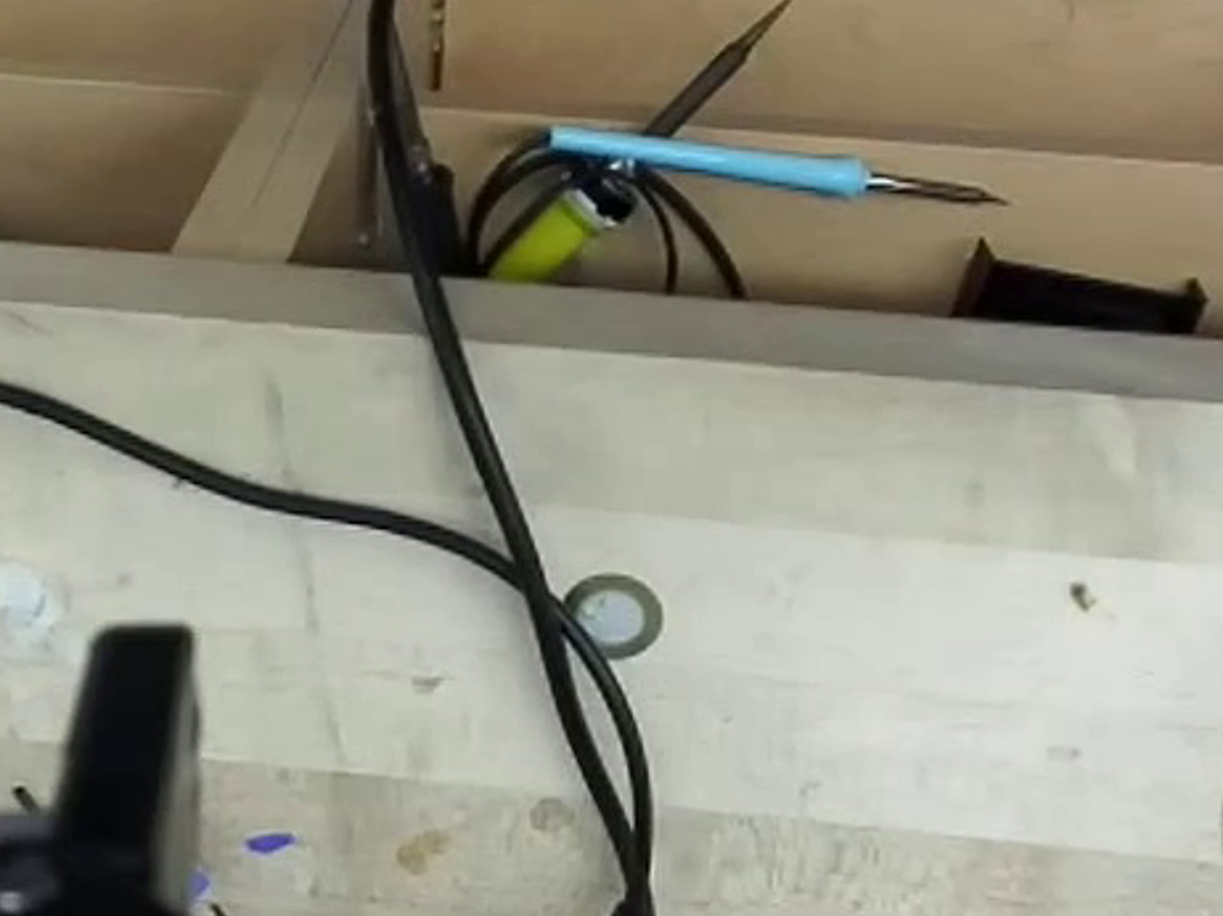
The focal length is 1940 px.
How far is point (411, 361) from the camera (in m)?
0.481
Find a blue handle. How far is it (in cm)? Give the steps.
Pixel: (779, 170)
Endpoints: (548, 144), (869, 180)
Apparent span = sqrt((869 - 548)**2 + (180 - 144)**2) = 323 px
Real span ~ 12.5 cm
Distance from the camera = focal length * real span / apparent span = 1940 * 12.5 / 323 = 75.1 cm
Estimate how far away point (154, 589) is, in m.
0.524
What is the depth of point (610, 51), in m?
1.092
